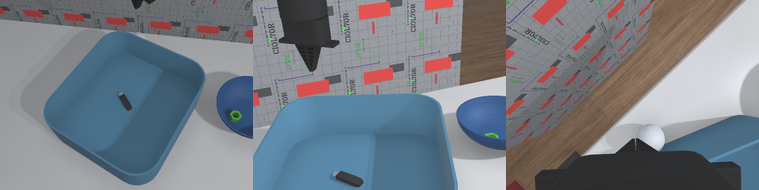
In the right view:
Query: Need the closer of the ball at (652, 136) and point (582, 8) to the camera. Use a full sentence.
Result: Between point (582, 8) and the ball at (652, 136), the nearer to the camera turns out to be the ball at (652, 136).
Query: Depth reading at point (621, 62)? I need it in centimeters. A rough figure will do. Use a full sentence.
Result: The distance between the camera and point (621, 62) comes out to 112 cm.
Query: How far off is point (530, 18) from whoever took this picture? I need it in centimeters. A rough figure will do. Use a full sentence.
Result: The camera sees point (530, 18) at a depth of 27 cm.
